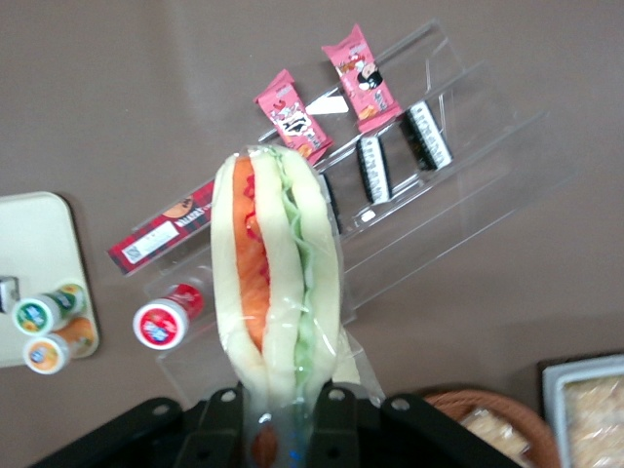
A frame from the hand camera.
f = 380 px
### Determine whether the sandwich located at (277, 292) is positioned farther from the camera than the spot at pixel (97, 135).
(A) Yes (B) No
(B)

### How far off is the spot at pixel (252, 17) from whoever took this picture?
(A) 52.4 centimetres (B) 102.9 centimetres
(A)

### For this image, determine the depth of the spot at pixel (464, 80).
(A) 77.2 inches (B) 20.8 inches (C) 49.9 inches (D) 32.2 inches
(B)

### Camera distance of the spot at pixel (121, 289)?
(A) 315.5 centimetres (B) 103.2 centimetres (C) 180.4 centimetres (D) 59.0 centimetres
(D)

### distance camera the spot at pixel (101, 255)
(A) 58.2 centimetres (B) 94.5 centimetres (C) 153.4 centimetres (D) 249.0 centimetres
(A)

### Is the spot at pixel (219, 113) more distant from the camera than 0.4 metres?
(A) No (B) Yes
(B)

